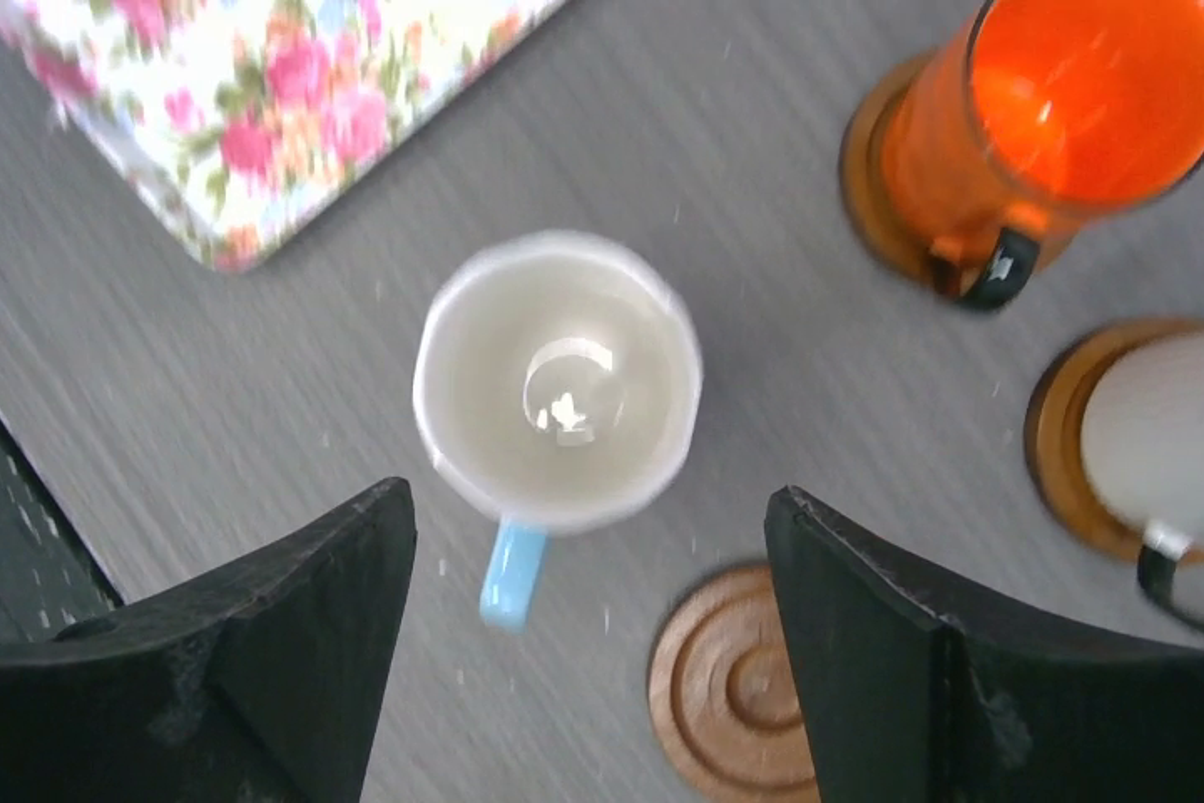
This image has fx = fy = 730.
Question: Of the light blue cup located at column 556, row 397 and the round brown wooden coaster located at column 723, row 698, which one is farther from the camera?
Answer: the round brown wooden coaster

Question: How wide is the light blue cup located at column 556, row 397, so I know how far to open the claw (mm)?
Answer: approx. 81 mm

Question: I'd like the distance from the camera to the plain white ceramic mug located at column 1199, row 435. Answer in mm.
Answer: approx. 246 mm

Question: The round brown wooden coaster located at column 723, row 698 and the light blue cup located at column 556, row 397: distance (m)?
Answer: approx. 0.18 m

